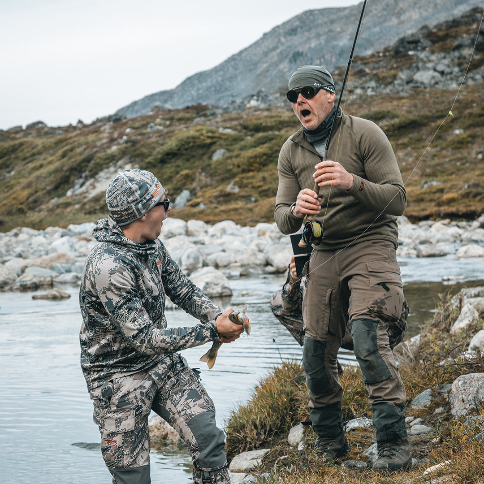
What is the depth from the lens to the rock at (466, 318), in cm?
583.6
